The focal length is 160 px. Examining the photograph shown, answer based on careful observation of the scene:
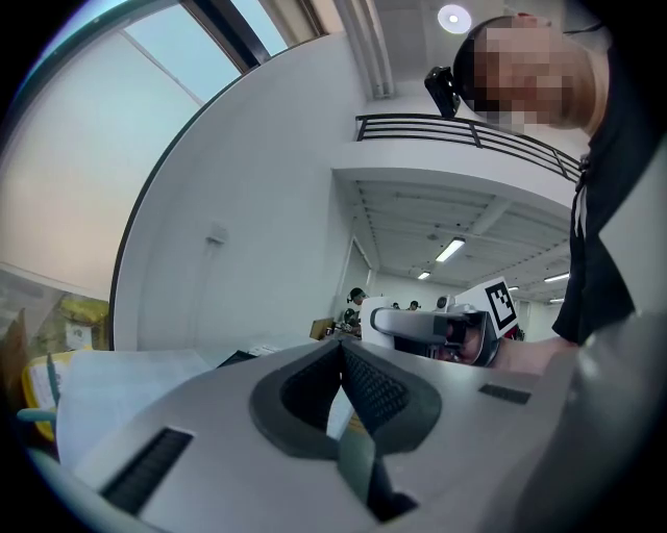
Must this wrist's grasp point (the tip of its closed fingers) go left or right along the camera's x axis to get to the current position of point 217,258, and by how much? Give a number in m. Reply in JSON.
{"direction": "left", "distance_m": 0.592}

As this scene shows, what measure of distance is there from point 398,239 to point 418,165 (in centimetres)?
215.4

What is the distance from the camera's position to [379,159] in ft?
4.536

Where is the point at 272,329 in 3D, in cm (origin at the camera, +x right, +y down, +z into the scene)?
(-49.5, 51.0, 114.3)

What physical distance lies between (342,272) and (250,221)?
1.736 metres

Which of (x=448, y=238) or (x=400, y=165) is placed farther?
(x=448, y=238)

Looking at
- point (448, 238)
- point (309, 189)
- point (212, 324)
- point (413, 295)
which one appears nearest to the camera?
point (212, 324)

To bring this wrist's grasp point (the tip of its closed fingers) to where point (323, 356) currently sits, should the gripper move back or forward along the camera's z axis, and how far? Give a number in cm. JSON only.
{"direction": "back", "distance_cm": 1.8}

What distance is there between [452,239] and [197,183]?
2.898m

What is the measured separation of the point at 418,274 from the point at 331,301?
3.711 meters

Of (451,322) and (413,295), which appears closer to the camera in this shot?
(451,322)

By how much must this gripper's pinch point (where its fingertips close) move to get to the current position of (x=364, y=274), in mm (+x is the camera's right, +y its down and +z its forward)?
(820, 216, 4354)

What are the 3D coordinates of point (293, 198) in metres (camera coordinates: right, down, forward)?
(-0.317, -0.505, 1.116)

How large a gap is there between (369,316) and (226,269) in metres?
0.828

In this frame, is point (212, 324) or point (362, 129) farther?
point (362, 129)

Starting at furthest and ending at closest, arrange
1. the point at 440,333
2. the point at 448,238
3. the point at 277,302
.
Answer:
the point at 448,238
the point at 277,302
the point at 440,333

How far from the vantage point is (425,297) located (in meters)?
4.918

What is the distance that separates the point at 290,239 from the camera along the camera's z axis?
1.178 m

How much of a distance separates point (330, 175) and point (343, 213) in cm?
60.8

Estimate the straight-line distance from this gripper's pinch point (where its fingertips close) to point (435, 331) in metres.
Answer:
0.092

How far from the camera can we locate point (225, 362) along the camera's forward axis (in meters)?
0.379

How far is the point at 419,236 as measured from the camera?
2890mm

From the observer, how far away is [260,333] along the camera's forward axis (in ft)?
3.328

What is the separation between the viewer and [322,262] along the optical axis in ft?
5.792

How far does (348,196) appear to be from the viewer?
205.8 cm

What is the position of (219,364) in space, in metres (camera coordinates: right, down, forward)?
(-0.416, 0.360, 0.433)

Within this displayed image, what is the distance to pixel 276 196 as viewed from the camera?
957mm
